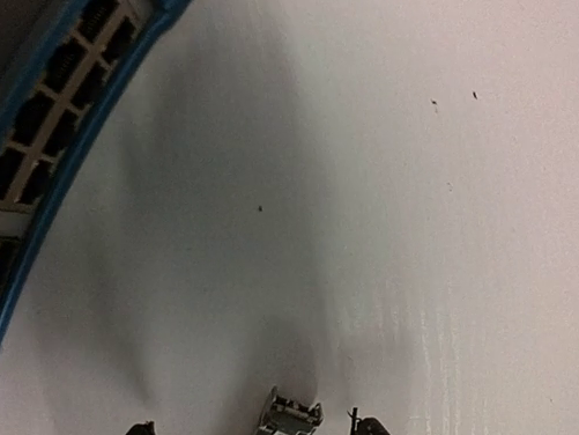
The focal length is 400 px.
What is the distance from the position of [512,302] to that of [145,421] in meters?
0.112

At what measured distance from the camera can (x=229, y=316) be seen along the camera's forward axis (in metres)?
0.100

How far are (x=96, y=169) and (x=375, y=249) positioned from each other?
79mm

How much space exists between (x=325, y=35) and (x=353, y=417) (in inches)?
4.25

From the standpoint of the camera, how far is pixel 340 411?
0.327 feet

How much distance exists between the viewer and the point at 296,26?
10.7 cm

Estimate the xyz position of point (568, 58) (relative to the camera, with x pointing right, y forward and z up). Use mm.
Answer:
(100, 111, 58)

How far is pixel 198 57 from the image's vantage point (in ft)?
0.345

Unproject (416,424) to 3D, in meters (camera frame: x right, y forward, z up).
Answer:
(0.038, 0.100, -0.059)

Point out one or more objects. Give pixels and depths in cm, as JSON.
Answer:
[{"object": "table", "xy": [437, 196], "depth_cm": 10.5}]

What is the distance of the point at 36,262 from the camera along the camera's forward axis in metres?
0.098

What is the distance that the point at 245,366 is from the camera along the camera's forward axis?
0.327ft

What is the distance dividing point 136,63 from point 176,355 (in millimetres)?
82

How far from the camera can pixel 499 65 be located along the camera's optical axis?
0.359 feet

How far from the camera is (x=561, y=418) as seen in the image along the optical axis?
0.102m
